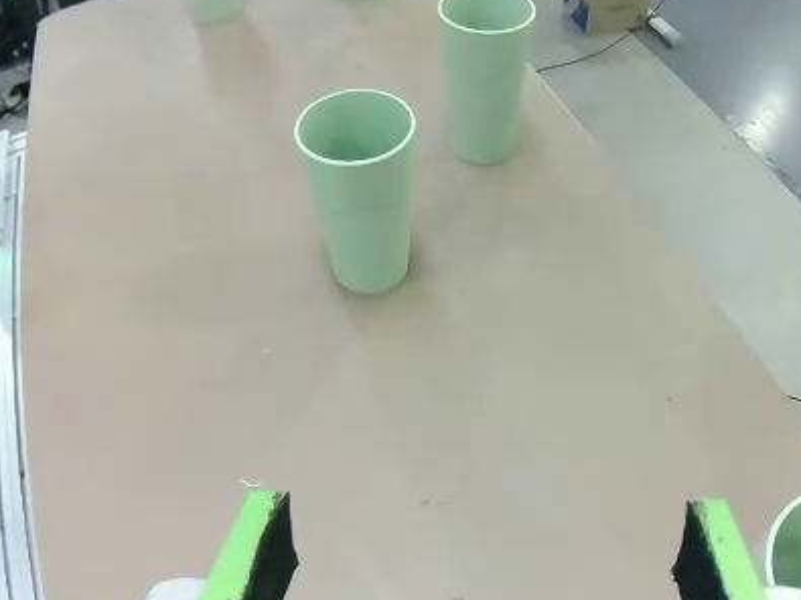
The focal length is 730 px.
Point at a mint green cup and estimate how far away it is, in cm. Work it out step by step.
Pixel: (353, 136)
Opposite edges: (354, 90), (354, 290)
Span in the image = 290 − 90 = 200 px
Actual span ≈ 16.8 cm
Distance from the camera = focal length × actual span / span in the image = 730 × 16.8 / 200 = 61.3 cm
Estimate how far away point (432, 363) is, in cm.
58.1
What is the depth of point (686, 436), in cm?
53.5
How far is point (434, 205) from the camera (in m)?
0.691
